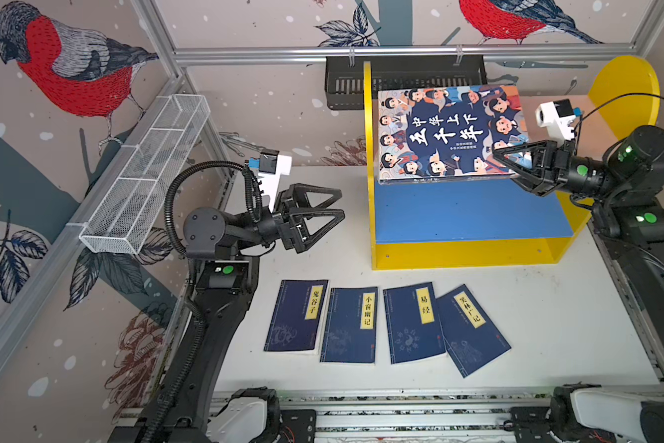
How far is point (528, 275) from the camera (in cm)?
97.5
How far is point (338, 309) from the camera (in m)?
0.904
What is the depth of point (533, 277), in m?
0.970
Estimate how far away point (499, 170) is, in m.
0.555
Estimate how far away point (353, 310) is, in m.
0.898
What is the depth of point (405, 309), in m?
0.893
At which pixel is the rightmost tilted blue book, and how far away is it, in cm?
(469, 334), 85.8 cm
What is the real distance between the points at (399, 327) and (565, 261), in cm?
49.2
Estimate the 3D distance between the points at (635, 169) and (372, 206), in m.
0.464
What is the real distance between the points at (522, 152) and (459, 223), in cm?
42.1
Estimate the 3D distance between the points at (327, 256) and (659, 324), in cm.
75.2
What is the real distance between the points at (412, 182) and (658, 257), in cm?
33.1
